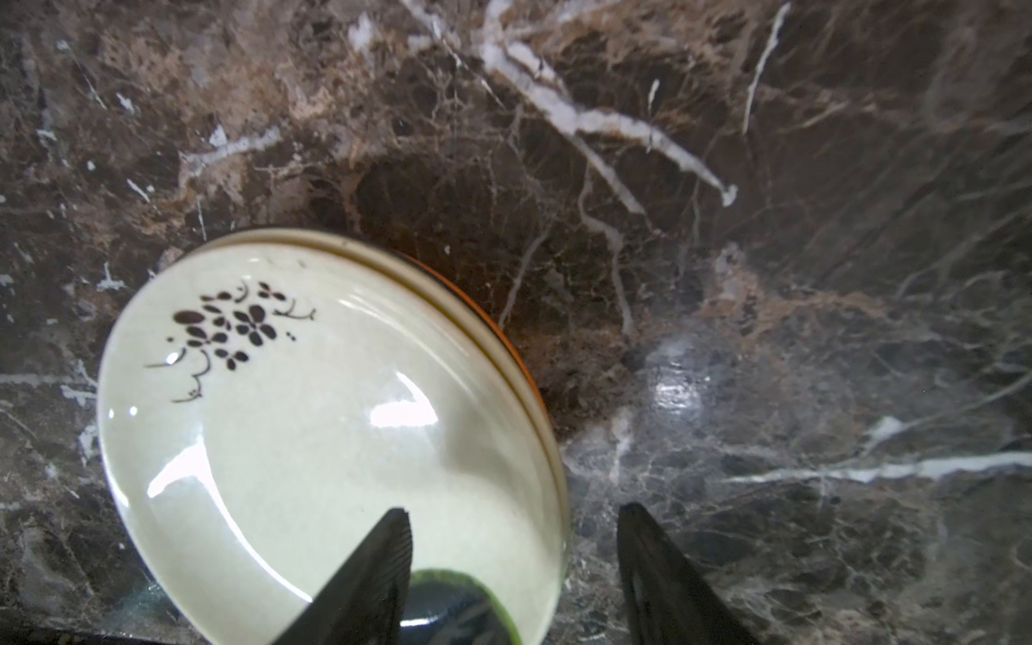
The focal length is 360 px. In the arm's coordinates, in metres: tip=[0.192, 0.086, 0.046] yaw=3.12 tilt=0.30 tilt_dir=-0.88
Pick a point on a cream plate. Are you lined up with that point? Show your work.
Cream plate: pixel (312, 446)
Spot straight below the gripper: (515, 509)
Error right in the picture ≈ -0.070 m
Error up in the picture ≈ 0.003 m
Picture right, in the arm's axes = (cos(yaw), sin(yaw)) = (cos(3.12), sin(3.12)) = (-1.000, 0.022)
Picture up, in the arm's axes = (-sin(yaw), cos(yaw)) = (-0.022, -1.000)
Move = error right · picture right + error up · picture up = -0.070 · (-1.000, 0.022) + 0.003 · (-0.022, -1.000) = (0.070, -0.005) m
Target = tip + move = (0.192, 0.086) + (0.070, -0.005) = (0.262, 0.081) m
Length of the move = √(0.070² + (-0.005)²) = 0.070 m
Lined up (within 0.02 m)? 0.070 ≥ 0.02, so no
